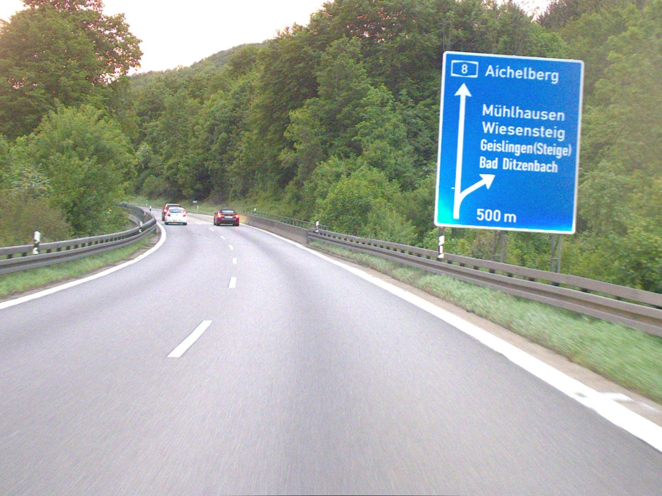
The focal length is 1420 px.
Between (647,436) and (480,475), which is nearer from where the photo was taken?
(480,475)

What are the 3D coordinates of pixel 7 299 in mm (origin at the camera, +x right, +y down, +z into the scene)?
(-6330, 1006, 27758)

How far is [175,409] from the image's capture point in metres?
11.9

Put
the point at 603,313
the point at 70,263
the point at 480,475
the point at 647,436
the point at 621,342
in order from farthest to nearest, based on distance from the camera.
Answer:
1. the point at 70,263
2. the point at 603,313
3. the point at 621,342
4. the point at 647,436
5. the point at 480,475

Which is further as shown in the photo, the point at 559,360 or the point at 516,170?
the point at 516,170

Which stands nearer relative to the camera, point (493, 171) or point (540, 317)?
point (540, 317)

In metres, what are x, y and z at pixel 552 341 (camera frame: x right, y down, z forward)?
(2.98, 1.25, 19.10)

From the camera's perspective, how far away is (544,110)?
44983 mm

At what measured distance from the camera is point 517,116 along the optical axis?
147 feet

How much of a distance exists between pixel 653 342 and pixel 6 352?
293 inches

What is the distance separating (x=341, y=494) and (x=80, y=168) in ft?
172

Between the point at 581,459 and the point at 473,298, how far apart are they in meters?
18.5

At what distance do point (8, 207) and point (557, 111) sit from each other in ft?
58.3

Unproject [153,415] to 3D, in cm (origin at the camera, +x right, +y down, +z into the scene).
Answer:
(-143, 134, 1144)

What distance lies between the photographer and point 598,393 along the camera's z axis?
13.4 meters

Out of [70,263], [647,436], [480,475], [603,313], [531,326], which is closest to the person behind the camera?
[480,475]

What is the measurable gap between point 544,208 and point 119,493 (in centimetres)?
3783

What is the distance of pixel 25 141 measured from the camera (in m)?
77.4

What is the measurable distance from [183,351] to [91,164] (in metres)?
43.1

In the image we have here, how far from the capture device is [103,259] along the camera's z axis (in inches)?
1751

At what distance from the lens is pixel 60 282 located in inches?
1347

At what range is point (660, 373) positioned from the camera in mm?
13618

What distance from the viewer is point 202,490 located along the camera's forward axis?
8.31 meters
